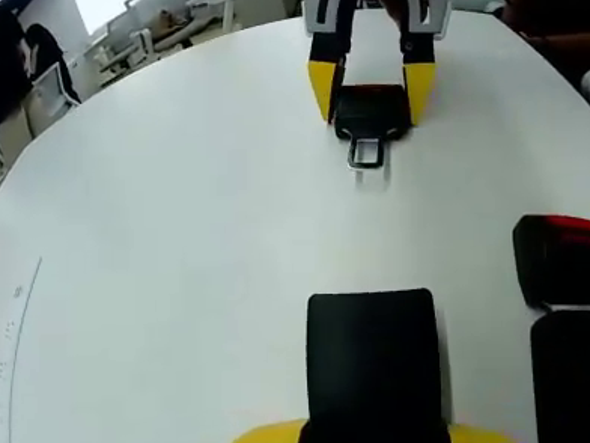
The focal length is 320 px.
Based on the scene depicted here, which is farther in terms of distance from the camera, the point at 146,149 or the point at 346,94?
the point at 146,149

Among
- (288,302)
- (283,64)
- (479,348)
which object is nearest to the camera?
(479,348)

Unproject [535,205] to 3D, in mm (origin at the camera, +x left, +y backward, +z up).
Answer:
(-143, -154, 15)

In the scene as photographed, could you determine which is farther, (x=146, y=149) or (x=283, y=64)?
(x=283, y=64)

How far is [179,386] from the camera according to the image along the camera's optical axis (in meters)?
0.144

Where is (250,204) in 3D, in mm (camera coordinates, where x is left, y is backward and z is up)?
(29, -207, 12)

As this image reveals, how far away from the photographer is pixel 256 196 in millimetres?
210

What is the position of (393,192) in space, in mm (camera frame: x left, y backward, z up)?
(-58, -184, 18)

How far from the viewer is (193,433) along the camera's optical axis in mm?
127

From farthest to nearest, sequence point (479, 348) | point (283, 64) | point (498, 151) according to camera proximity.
1. point (283, 64)
2. point (498, 151)
3. point (479, 348)

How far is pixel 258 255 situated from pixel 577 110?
31.5 cm

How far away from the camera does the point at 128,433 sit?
0.440 feet

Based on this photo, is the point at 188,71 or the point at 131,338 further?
the point at 188,71

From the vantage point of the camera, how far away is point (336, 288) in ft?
0.508

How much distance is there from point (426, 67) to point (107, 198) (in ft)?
0.951

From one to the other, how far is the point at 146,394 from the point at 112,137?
13.22 inches

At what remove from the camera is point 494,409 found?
9.8 centimetres

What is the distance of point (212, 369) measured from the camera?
145 mm

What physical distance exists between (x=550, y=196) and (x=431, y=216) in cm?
8.6

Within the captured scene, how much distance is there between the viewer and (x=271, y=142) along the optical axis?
24.4 centimetres

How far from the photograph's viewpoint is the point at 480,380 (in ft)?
0.354

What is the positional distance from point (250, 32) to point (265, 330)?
52.5 cm

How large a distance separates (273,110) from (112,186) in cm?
17.2
